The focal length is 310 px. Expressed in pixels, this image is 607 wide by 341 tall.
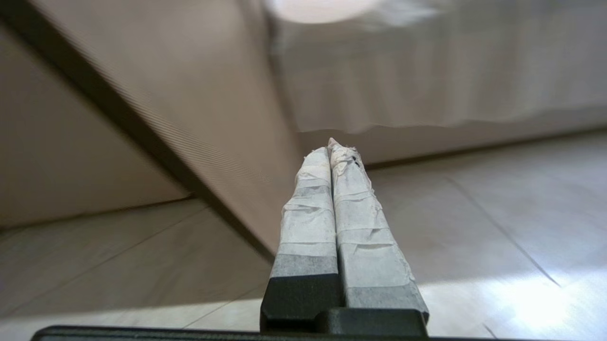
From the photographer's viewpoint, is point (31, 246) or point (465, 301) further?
point (31, 246)

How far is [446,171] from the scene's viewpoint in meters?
0.909

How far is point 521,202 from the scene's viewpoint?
0.806 metres

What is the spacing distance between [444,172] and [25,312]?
1383mm

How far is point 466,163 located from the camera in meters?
0.909

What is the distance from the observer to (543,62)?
63.4 cm

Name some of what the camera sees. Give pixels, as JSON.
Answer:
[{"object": "open door", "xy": [213, 132]}]

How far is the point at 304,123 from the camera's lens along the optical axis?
2.482 feet

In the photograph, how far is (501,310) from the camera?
684 millimetres

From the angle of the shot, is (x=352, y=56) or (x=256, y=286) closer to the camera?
(x=352, y=56)

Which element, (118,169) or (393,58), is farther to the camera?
(118,169)

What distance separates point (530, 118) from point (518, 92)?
15.2 cm

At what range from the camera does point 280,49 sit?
626 mm

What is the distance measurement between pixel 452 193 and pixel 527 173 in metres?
0.211

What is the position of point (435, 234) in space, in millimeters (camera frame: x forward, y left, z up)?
(811, -343, -164)

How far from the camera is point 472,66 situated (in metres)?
0.642

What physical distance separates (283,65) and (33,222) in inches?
45.34

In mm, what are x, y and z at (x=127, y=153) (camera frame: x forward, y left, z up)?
(819, 475, 50)
